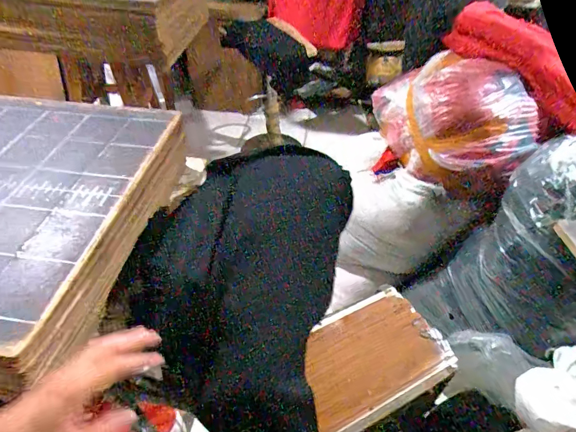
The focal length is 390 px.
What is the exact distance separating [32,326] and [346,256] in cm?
102.0

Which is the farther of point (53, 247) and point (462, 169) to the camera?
point (462, 169)

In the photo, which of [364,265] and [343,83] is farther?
[343,83]

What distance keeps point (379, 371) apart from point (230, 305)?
361 mm

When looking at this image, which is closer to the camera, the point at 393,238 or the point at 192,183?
the point at 192,183

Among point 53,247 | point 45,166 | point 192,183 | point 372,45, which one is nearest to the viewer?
point 53,247

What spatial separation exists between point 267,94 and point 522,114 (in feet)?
4.63

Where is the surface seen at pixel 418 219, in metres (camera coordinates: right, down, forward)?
(0.411, 0.011, 1.228)

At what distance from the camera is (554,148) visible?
99.8 cm

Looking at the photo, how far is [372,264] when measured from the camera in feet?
4.46

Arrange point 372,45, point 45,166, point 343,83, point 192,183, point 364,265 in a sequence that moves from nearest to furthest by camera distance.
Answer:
point 45,166
point 192,183
point 364,265
point 372,45
point 343,83

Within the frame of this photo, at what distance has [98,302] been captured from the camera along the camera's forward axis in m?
0.68

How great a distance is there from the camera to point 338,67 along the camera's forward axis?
2408mm

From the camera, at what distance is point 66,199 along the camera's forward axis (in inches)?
27.47

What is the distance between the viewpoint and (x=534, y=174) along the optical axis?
0.96m

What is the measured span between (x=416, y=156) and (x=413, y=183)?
9.0cm

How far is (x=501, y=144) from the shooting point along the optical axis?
1035 mm

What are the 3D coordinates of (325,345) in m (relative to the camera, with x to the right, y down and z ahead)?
(0.082, 0.285, 0.853)

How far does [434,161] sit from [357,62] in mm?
1518

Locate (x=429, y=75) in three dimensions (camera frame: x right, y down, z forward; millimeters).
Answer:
(417, -414, 1150)

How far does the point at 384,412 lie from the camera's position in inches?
30.12

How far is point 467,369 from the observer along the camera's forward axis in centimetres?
106.3

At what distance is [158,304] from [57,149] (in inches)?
14.61
